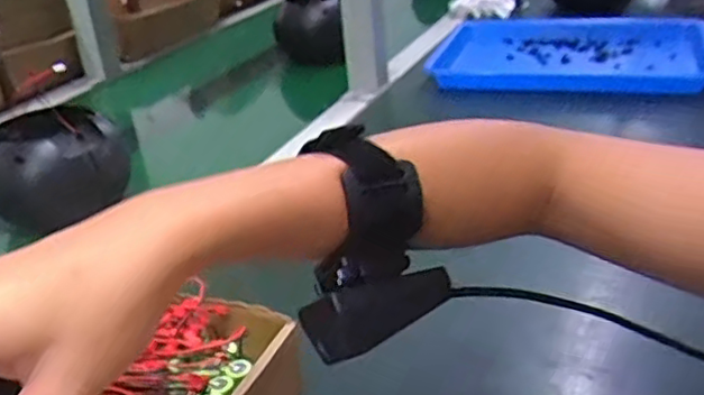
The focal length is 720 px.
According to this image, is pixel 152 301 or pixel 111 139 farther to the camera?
pixel 111 139

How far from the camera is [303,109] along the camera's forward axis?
3.789 feet

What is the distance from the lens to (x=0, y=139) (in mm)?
627

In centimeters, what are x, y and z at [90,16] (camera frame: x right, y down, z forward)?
(-37.8, -26.2, 101.8)

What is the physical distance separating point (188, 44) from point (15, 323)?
1248mm

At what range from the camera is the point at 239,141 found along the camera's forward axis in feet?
4.891

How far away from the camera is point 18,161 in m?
0.597

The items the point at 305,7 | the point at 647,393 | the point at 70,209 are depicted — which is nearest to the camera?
the point at 647,393

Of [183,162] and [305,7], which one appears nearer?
[305,7]

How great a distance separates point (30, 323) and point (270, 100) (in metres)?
1.146

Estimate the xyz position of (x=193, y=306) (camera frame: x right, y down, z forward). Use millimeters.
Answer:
(-87, 60, 395)

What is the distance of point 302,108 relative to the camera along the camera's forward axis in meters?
1.152

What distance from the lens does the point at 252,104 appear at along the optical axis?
137.4cm

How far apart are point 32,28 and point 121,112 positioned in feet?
0.628

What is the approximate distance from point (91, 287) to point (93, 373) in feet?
0.093

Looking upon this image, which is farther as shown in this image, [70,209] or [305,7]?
[305,7]

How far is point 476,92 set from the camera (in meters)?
0.901

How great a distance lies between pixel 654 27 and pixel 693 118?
0.813ft

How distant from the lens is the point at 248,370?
0.377 m

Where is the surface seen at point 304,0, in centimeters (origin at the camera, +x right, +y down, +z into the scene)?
(-6.9, -28.7, 103.6)

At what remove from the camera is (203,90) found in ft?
4.358

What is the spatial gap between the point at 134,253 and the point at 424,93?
70.0 cm

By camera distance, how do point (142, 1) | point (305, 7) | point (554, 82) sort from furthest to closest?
point (142, 1) > point (305, 7) > point (554, 82)
